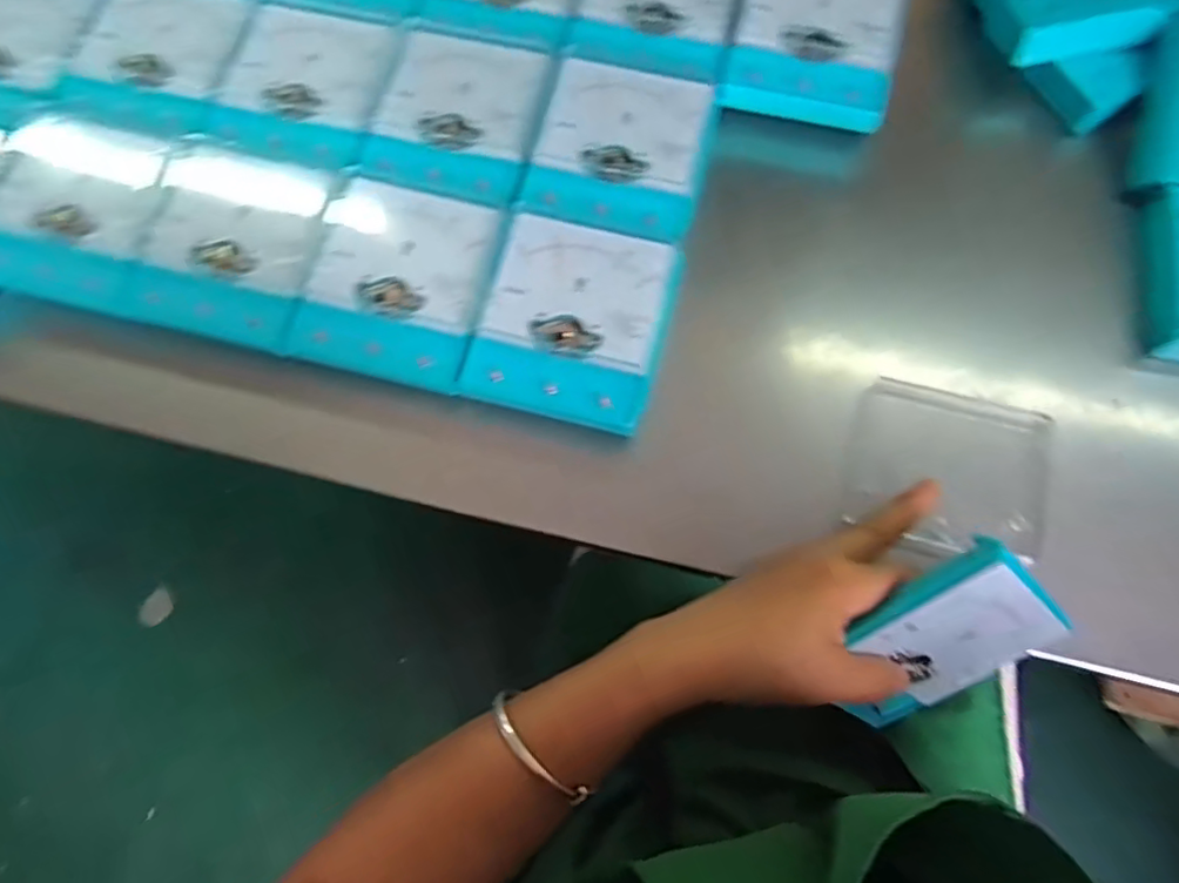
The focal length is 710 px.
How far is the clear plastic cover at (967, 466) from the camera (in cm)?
39.9
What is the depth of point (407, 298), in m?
0.403
